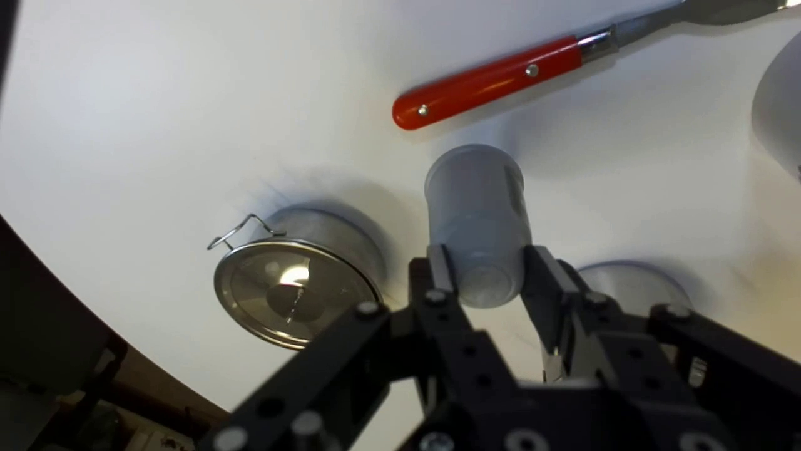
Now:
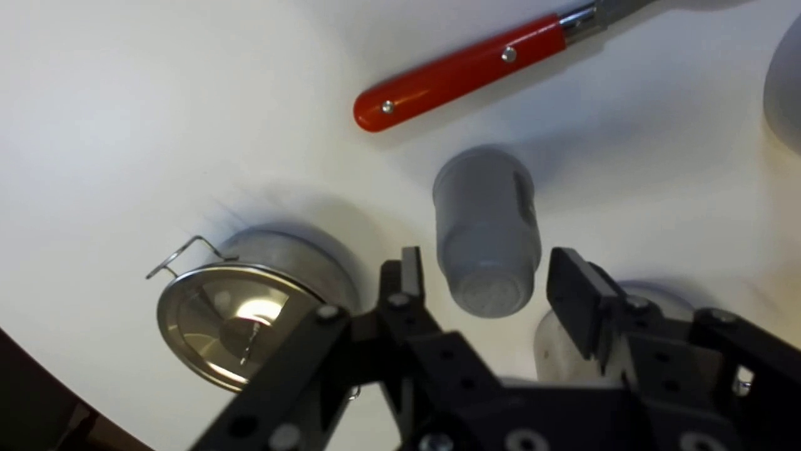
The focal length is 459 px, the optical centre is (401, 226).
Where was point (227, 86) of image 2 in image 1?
[279, 84]
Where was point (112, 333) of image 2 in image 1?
[163, 291]
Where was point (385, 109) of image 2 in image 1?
[421, 111]
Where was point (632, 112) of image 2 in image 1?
[637, 118]
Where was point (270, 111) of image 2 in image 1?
[316, 106]
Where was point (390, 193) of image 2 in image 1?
[418, 180]
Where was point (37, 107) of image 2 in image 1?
[107, 96]
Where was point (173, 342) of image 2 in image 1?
[227, 304]
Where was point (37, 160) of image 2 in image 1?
[104, 141]
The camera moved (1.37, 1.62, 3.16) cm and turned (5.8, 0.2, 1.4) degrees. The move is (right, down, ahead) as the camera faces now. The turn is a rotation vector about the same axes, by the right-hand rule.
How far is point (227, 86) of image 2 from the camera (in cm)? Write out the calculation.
In image 1: (279, 84)
Lens distortion: small
With the camera's turn undone = (279, 84) rotated by (-5.8, -0.2, -1.4) degrees = (278, 136)
Disparity in x = 278 - 227 = 51 px
Pixels from centre = 278 - 401 = -123 px
Depth = (focal length * move right - pixels from centre * move ahead) / disparity = (459 * 1.37 - (-123) * 3.16) / 51 = (628.83 - (-388.68)) / 51 = 1017.51 / 51 = 20.0 cm
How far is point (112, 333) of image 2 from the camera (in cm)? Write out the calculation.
In image 1: (163, 291)
Lens distortion: small
With the camera's turn undone = (163, 291) rotated by (-5.8, -0.2, -1.4) degrees = (158, 345)
Disparity in x = 158 - 112 = 46 px
Pixels from centre = 158 - 401 = -243 px
Depth = (focal length * move right - pixels from centre * move ahead) / disparity = (459 * 1.37 - (-243) * 3.16) / 46 = (628.83 - (-767.88)) / 46 = 1396.71 / 46 = 30.4 cm
